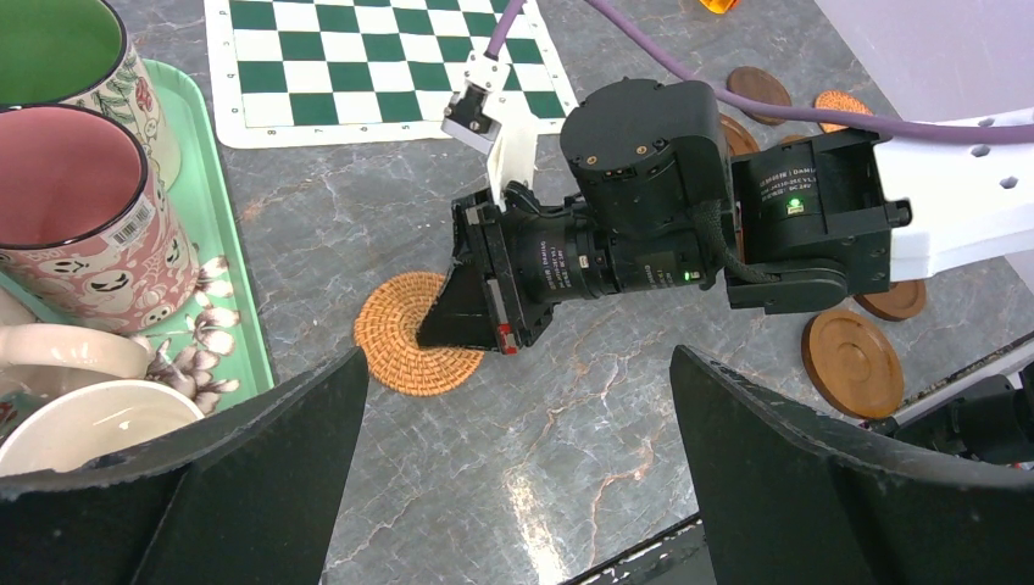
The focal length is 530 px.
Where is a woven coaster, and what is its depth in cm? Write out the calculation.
Location: (415, 371)
Endpoints: (385, 283), (443, 393)
Size in pixels = sqrt((443 - 385)^2 + (393 - 283)^2) = 124 px
Real size ≈ 9.6 cm
Distance = focal length * real size / size in pixels = 530 * 9.6 / 124 = 41.0 cm
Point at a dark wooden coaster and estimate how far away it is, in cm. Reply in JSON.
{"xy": [849, 354], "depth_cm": 51.2}
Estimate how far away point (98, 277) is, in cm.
27.2
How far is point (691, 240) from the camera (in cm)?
27.3
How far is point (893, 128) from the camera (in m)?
0.245
